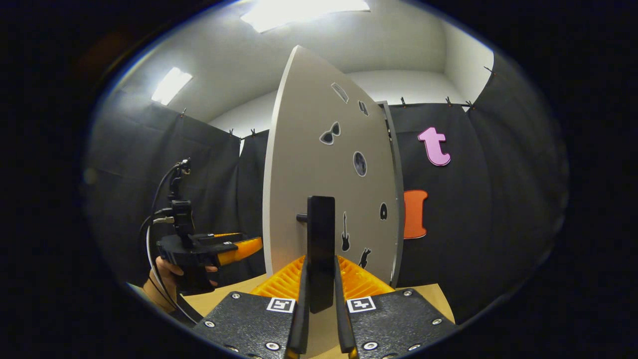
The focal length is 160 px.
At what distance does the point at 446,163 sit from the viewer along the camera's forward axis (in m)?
0.64

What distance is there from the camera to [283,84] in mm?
156

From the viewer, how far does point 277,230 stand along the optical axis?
129 millimetres

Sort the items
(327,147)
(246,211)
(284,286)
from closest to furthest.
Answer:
(284,286) → (327,147) → (246,211)

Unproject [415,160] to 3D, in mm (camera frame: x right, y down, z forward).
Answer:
(505, -139, 733)

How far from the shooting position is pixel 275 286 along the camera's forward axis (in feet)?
0.26

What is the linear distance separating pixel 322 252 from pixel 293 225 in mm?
40

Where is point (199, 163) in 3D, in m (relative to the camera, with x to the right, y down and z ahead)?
(-0.967, -0.178, 1.008)

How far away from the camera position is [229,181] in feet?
3.32

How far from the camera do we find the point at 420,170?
71.0 cm

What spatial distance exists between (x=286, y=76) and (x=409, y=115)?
36.50 inches

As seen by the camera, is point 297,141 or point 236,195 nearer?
point 297,141

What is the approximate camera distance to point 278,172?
143 mm

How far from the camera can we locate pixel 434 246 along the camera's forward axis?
58.9 centimetres

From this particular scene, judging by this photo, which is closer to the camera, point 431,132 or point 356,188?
point 356,188

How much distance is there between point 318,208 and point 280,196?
3.7cm

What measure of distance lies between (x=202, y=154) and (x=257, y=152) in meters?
0.55

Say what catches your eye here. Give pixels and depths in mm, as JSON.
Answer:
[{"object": "dark upright handle", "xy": [321, 249], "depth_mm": 126}]
